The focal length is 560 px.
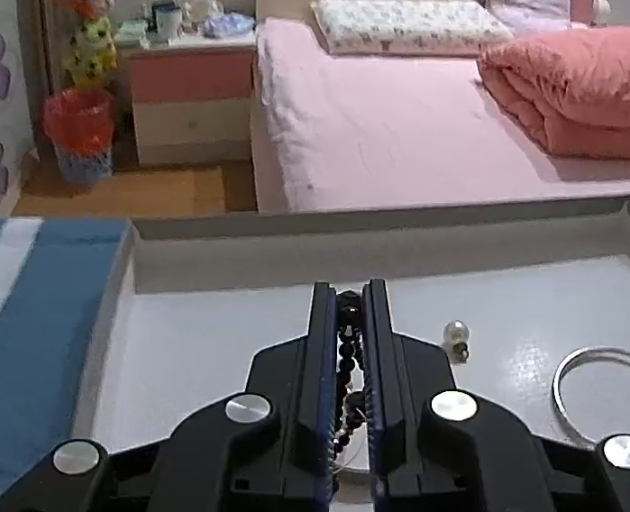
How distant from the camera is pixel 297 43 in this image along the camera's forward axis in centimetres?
178.6

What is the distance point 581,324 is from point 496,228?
83mm

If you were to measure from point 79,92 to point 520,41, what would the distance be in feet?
5.03

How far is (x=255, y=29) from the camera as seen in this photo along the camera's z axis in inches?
75.82

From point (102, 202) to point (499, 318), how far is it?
1728 mm

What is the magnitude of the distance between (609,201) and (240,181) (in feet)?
5.50

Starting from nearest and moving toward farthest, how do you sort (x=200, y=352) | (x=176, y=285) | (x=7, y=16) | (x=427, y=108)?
(x=200, y=352) < (x=176, y=285) < (x=427, y=108) < (x=7, y=16)

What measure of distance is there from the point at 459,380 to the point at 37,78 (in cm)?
216.2

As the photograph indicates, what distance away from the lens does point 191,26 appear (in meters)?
1.86

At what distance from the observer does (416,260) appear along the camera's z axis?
32.9 cm

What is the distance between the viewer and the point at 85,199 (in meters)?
1.81

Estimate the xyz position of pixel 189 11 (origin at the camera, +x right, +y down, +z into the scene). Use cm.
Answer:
(-47.5, -88.3, 187.2)

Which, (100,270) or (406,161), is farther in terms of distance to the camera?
(406,161)

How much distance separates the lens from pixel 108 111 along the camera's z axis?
1.83 metres

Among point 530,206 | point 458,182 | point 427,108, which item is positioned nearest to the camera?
point 530,206

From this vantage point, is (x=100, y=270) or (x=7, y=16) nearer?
(x=100, y=270)

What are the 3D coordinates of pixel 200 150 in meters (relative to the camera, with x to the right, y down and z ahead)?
(-0.424, -0.378, 1.995)

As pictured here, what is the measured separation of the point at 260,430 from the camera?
0.254 feet

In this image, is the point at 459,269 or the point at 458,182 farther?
the point at 458,182

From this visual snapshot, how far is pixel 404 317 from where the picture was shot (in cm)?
29.6

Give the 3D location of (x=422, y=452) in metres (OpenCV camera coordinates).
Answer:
(0.015, 0.029, 0.076)

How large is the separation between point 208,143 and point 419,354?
1972 millimetres

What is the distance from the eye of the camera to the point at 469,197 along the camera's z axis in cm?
103.2
